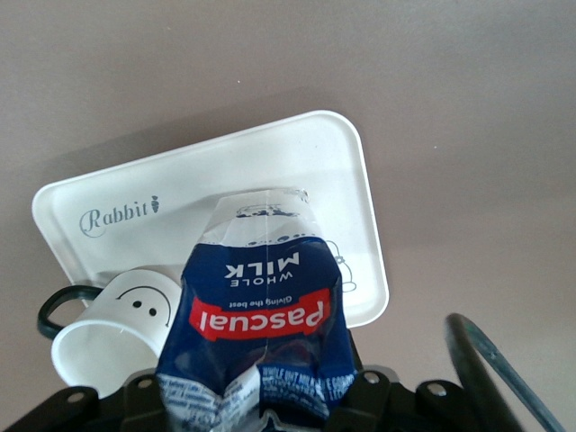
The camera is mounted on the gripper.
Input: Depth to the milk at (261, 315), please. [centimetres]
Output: 13
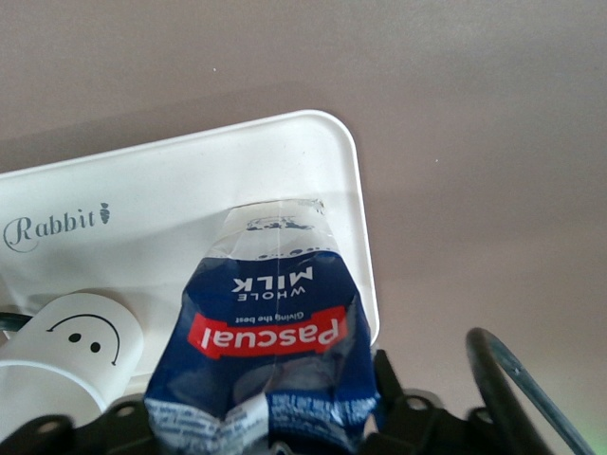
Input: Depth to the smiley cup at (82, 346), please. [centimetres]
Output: 25
